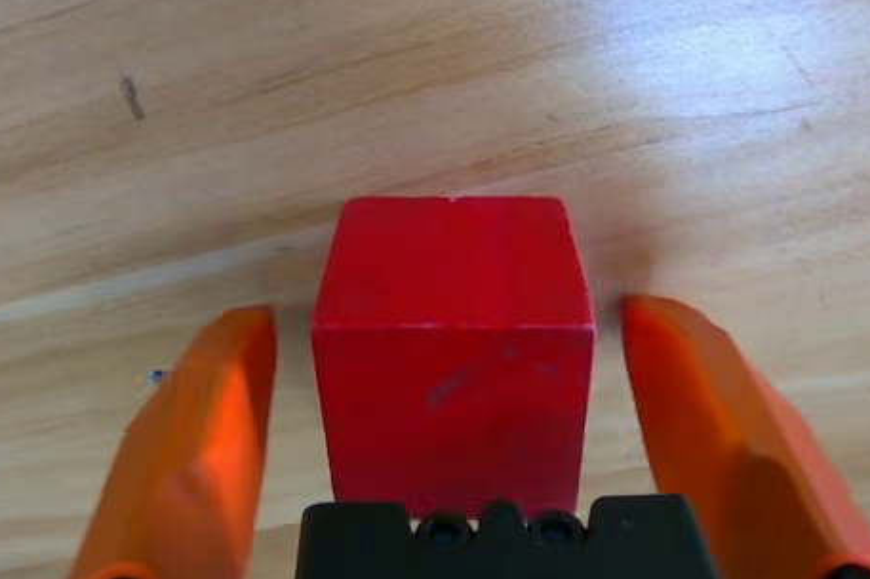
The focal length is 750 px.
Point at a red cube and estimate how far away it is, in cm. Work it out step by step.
Location: (452, 345)
Edge pixels: (315, 355), (593, 355)
Apparent size = 593 − 315 = 278 px
Actual size ≈ 3.9 cm
Depth = focal length × actual size ÷ apparent size = 750 × 3.9 ÷ 278 = 10.5 cm
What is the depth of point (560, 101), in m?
0.126
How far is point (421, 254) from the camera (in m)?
0.120
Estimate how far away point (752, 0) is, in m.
0.116
